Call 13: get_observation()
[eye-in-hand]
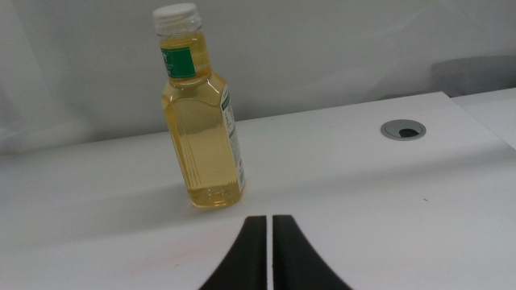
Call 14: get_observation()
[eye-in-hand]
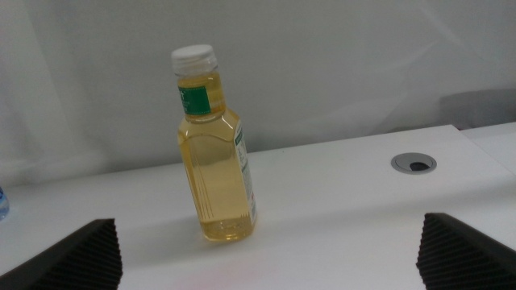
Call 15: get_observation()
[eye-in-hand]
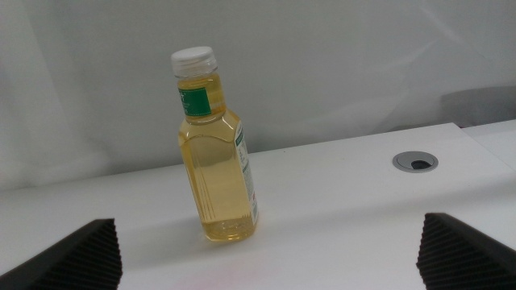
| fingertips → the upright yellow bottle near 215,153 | 22.5 cm |
